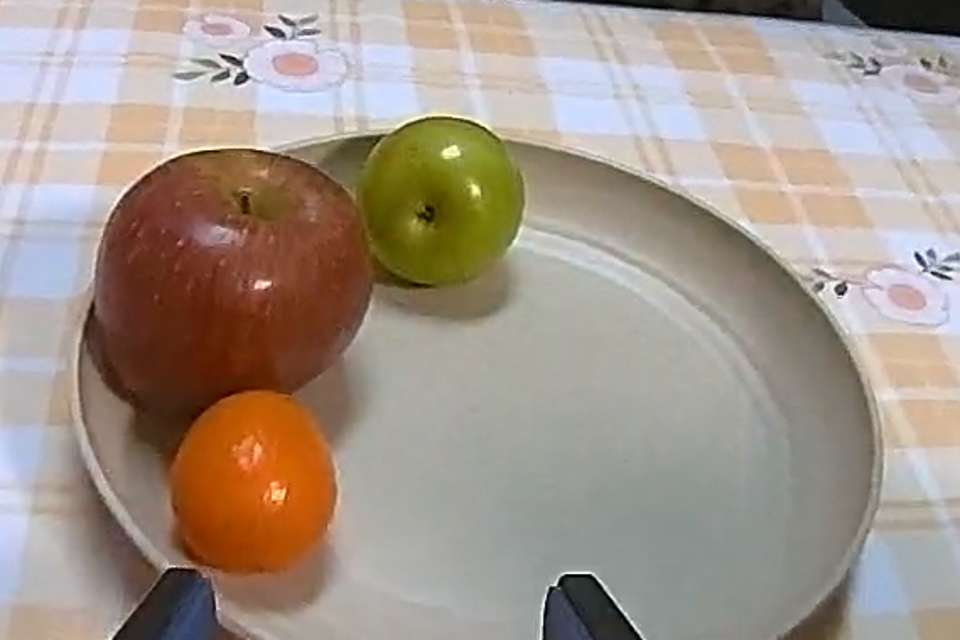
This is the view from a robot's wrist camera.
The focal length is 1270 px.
Query: To bring the orange at x=252, y=480 toward the green apple at x=442, y=201, should the gripper drag it leftward in the image?
Result: no
Query: On a mirror-reversed display of this view, which side of the orange at x=252, y=480 would the green apple at x=442, y=201 show up on, left or right?
Result: left
Query: Sorting the image centre and the beige plate at x=667, y=374 by x descending, which comes first, the centre or the object?
Result: the object
Query: If the picture loses rows of pixels from its top, does the orange at x=252, y=480 outlast the red apple at x=235, y=272?
Result: yes
